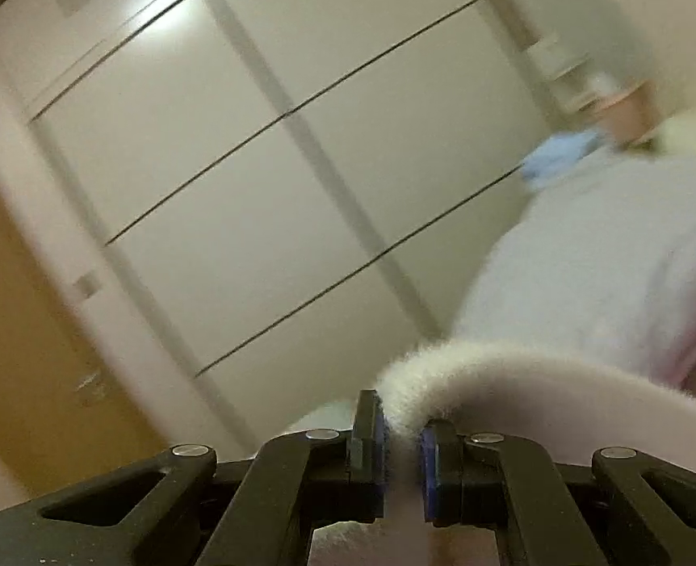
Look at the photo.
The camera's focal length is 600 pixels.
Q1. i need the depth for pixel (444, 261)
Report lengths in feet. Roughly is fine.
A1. 7

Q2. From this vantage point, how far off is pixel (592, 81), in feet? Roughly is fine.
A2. 5

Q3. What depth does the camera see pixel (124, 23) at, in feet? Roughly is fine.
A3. 6

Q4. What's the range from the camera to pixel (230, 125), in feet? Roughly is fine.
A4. 7

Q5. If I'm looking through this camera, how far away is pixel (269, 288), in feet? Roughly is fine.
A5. 7

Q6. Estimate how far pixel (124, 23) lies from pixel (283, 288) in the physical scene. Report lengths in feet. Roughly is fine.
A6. 4

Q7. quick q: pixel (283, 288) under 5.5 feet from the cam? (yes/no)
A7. No

